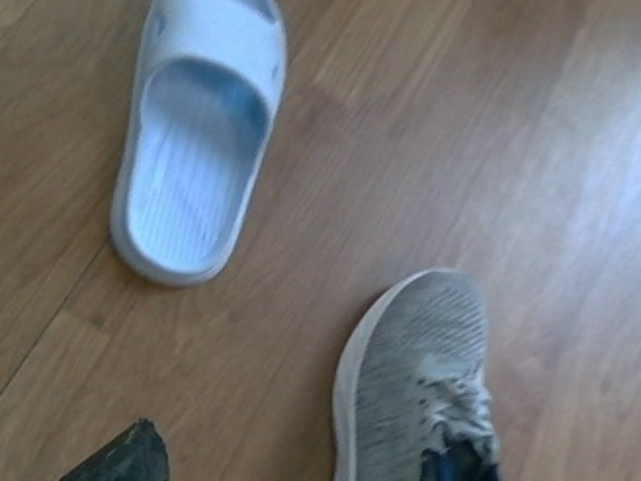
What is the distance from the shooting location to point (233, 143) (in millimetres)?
534

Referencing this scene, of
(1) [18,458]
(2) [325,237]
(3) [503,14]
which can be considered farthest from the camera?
(3) [503,14]

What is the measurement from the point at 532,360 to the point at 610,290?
116 mm

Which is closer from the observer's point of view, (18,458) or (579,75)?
(18,458)

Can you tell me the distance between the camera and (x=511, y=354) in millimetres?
607

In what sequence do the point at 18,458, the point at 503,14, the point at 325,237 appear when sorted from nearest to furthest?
1. the point at 18,458
2. the point at 325,237
3. the point at 503,14

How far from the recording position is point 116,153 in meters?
0.531

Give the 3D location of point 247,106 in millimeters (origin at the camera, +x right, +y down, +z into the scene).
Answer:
(-48, -89, 537)

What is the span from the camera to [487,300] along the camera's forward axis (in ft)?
2.003

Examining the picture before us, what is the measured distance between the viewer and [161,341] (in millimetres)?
507

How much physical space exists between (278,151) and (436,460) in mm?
250

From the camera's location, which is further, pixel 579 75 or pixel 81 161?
pixel 579 75

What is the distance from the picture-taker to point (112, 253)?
0.511m

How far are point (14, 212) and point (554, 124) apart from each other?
450 mm

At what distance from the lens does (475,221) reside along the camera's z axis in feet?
2.053

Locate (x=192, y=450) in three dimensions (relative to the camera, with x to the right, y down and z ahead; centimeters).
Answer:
(-8.0, 13.3, 49.6)

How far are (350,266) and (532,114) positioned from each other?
24.1 centimetres

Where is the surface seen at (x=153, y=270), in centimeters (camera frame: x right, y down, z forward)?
(-10.2, 1.9, 49.5)

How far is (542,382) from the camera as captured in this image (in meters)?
0.613

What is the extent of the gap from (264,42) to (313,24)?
81 mm

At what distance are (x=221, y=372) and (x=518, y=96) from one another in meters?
0.362

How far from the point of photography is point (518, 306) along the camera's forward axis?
62.3 centimetres

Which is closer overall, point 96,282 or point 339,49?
point 96,282
